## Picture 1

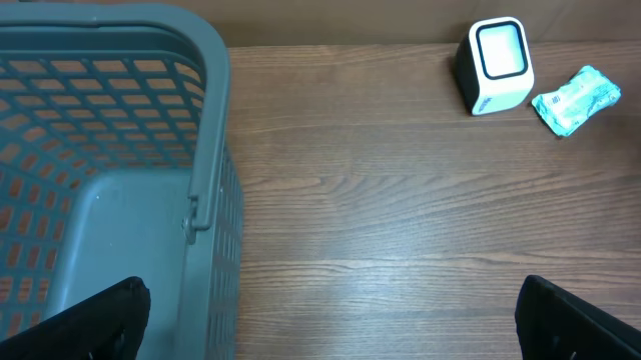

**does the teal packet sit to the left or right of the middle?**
Right

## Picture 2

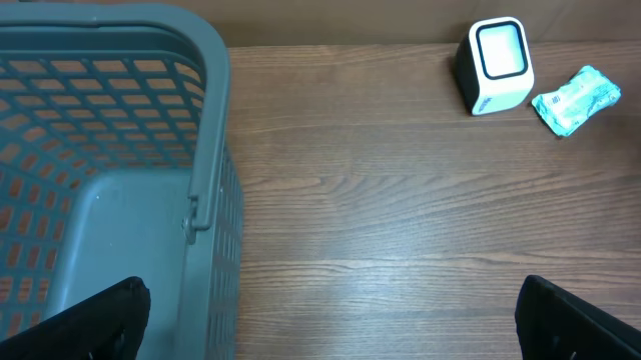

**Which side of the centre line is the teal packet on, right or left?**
Right

